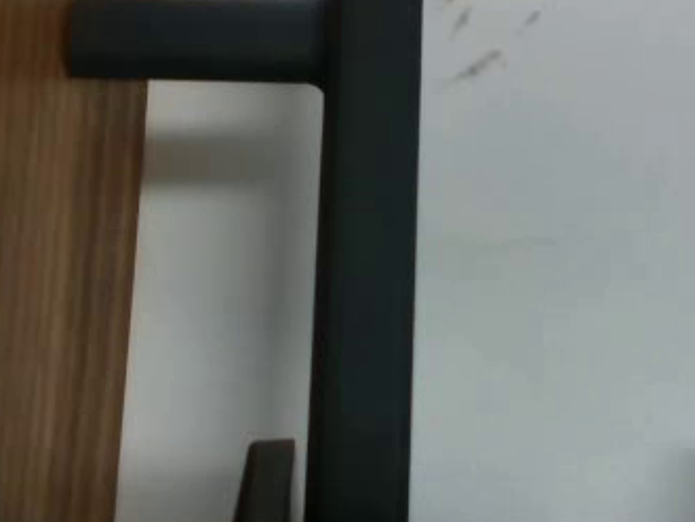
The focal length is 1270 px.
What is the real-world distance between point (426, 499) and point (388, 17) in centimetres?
9.3

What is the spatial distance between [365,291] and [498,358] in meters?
0.074

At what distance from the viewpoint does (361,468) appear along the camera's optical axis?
0.168 meters

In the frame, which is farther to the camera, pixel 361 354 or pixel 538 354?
pixel 538 354

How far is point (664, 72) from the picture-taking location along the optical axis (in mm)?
257

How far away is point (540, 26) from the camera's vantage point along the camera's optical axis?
26.1 cm

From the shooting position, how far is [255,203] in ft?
0.839

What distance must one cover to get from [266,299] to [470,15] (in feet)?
0.238

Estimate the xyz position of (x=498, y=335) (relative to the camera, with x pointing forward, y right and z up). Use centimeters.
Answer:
(24.4, 2.9, -1.4)

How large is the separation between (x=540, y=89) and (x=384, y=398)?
107mm

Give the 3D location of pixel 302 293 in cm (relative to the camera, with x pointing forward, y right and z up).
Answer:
(25.0, -0.9, -0.6)

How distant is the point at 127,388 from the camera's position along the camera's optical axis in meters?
0.245

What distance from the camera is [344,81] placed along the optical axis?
0.183 meters

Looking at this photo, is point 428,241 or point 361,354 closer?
point 361,354

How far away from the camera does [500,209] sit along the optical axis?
25.1 cm

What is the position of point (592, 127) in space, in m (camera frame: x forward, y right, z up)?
(0.255, 0.049, 0.027)

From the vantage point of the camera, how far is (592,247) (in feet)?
0.815

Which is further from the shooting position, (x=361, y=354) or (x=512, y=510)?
(x=512, y=510)

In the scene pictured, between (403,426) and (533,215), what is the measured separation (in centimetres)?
9.0

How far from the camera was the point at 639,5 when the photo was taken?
26.2 centimetres

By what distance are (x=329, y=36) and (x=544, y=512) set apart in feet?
0.327
